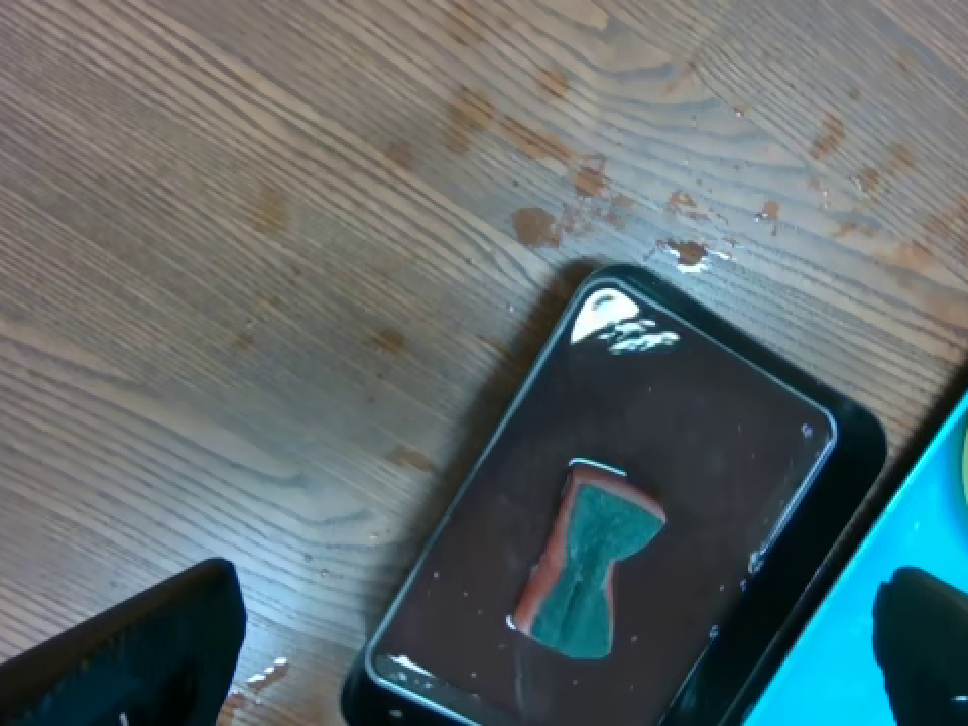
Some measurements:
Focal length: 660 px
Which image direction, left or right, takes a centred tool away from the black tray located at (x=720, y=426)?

Left.

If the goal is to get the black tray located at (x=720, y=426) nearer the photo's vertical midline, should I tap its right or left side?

Right.

